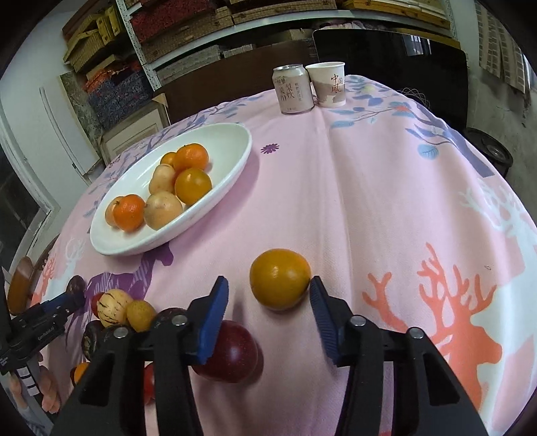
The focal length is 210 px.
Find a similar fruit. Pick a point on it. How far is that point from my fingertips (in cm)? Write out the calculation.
Where the fingertips would meet: pixel (271, 285), depth: about 12.9 cm
Similar fruit: pixel (280, 274), depth: about 11.2 cm
Ahead = object depth - fingertip depth = 11.2 - 12.9 = -1.7 cm
Right of the fingertips: about 0.5 cm
Down from the fingertips: about -1.1 cm
Total distance = sqrt(ahead^2 + right^2 + down^2) = sqrt((-1.7)^2 + 0.5^2 + (-1.1)^2) = 2.1 cm
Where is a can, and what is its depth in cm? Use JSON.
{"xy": [291, 79], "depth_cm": 27.9}
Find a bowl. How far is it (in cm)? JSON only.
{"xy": [226, 141], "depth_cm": 27.2}
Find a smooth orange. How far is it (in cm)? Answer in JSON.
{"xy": [129, 209], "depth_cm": 19.5}
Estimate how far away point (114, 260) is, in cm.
20.7
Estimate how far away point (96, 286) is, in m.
0.187
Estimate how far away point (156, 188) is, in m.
0.217
